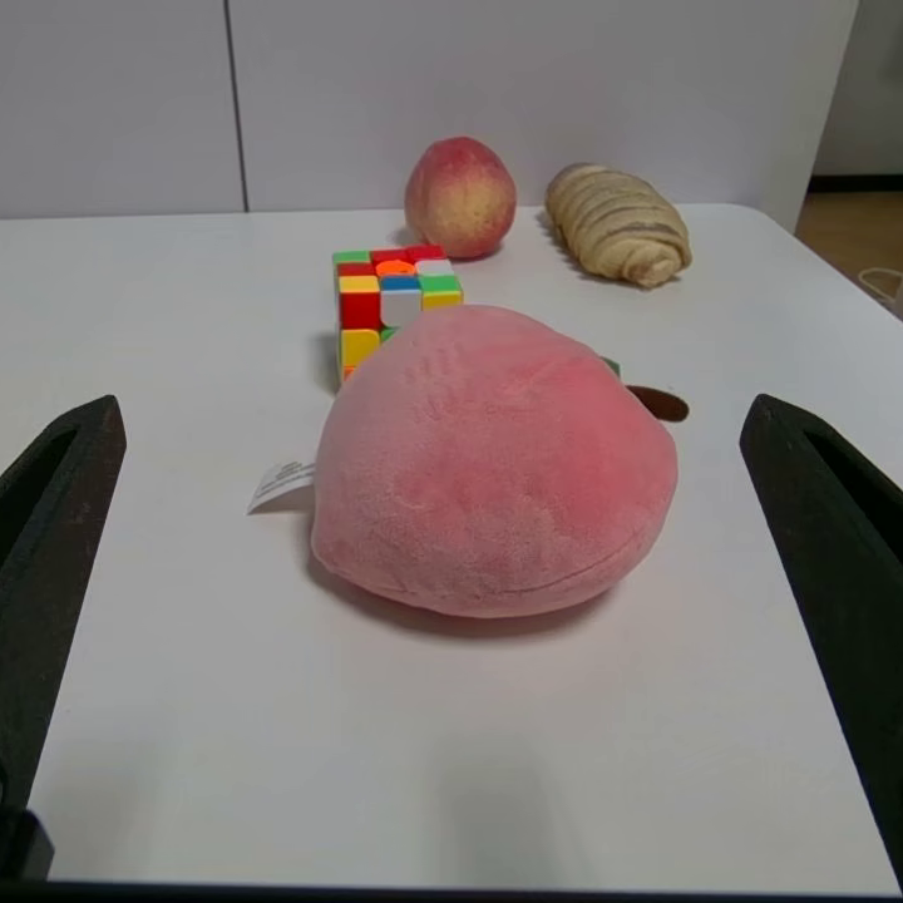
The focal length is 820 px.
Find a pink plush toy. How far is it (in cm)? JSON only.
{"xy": [492, 465], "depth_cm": 23.5}
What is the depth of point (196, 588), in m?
0.29
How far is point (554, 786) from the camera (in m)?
0.22
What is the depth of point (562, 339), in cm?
26.4
